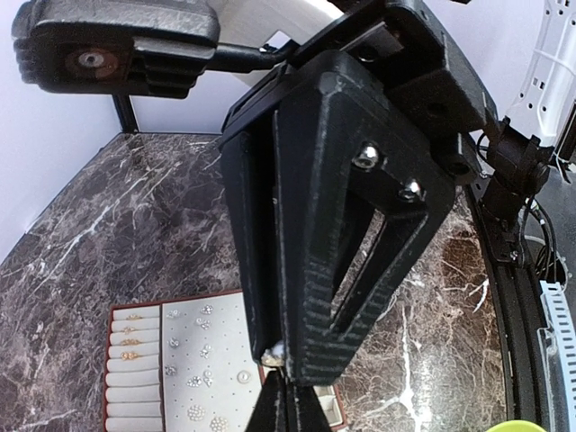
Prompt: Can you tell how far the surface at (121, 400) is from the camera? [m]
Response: 0.221m

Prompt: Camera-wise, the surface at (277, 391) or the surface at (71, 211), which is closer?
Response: the surface at (277, 391)

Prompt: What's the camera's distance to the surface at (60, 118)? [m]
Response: 0.485m

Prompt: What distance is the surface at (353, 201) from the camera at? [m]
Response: 0.111m

